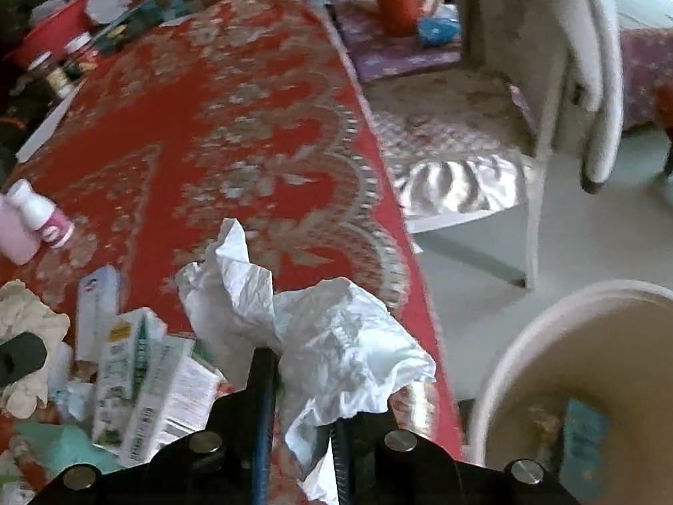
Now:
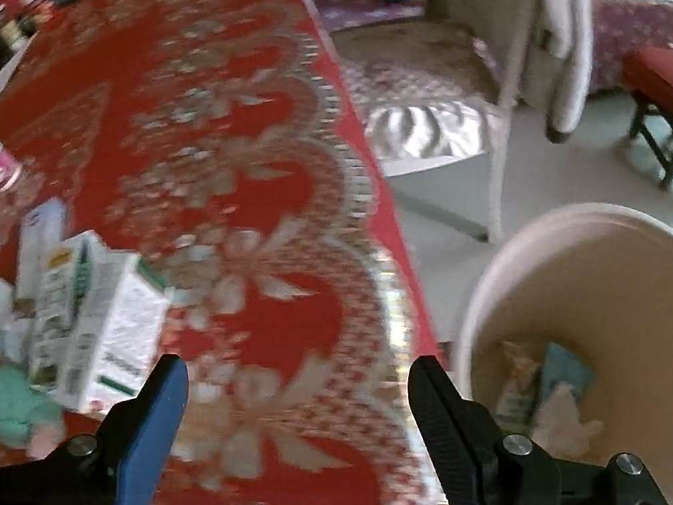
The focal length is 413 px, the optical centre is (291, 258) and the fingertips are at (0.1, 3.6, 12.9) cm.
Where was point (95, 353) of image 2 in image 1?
[155, 426]
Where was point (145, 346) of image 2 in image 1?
[198, 417]
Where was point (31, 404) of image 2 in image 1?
[96, 459]
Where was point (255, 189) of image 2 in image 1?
[299, 274]
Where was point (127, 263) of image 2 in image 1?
[184, 348]
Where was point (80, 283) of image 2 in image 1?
[139, 358]
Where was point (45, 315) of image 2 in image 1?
[106, 384]
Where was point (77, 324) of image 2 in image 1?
[139, 398]
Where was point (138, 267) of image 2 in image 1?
[193, 352]
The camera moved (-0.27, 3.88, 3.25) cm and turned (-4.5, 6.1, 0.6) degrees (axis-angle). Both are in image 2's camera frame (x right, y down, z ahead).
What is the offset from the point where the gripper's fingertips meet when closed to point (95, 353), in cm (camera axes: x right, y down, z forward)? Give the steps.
Match in image 1: (155, 426)
Lens distortion: too large to triangulate
Estimated depth ≈ 21.1 cm
Right of the camera ≈ -11.1 cm
Down from the camera ≈ 5.4 cm
Offset = (right, down, depth) − fingertips = (-11.1, 5.4, 21.1) − (0.1, 3.6, 12.9) = (-11.2, 1.8, 8.2) cm
Between the fingers? no
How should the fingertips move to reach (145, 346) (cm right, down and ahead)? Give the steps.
Match in image 1: (198, 417)
Lens distortion: too large to triangulate
Estimated depth ≈ 25.4 cm
Right of the camera ≈ -9.6 cm
Down from the camera ≈ 5.7 cm
Offset = (right, down, depth) − fingertips = (-9.6, 5.7, 25.4) − (0.1, 3.6, 12.9) = (-9.7, 2.1, 12.5) cm
Between the fingers? no
